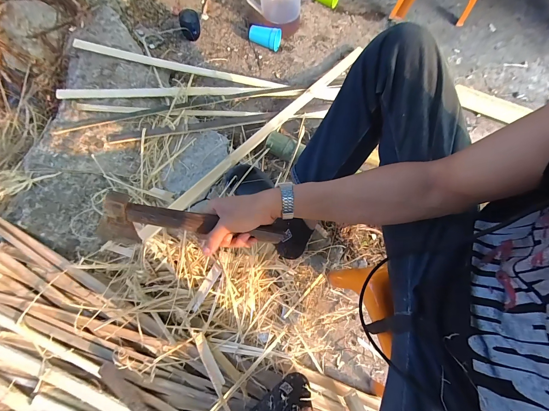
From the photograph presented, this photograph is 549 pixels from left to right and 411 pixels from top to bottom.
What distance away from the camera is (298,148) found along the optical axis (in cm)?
80.0

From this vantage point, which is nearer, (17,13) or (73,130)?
(73,130)

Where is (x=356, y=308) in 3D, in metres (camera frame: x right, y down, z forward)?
(0.222, 0.279, 0.711)

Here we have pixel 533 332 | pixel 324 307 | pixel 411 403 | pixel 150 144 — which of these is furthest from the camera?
pixel 150 144

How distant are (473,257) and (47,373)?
90.4 centimetres

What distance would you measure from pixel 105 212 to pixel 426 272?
490 mm

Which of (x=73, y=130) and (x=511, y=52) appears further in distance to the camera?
(x=511, y=52)

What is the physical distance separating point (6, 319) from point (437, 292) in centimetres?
94.9

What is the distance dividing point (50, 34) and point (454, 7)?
62.05 inches

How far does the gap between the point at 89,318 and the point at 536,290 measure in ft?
2.813

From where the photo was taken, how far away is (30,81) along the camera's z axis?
3.152 feet

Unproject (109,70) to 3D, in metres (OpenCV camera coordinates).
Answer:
(-0.545, -0.449, 0.880)

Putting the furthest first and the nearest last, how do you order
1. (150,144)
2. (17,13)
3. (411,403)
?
(17,13)
(150,144)
(411,403)

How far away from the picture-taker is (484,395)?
0.327 metres

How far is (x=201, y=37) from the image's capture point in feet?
3.448

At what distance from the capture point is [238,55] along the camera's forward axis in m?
1.028

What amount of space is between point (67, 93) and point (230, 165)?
0.563 meters

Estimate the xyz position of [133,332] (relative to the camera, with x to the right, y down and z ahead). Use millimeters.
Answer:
(-350, 317, 657)

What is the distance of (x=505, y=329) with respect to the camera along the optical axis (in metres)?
0.330

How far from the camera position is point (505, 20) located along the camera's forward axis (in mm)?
1074

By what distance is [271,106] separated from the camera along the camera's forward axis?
0.963m

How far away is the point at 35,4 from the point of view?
3.088ft

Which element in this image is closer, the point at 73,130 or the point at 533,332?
the point at 533,332
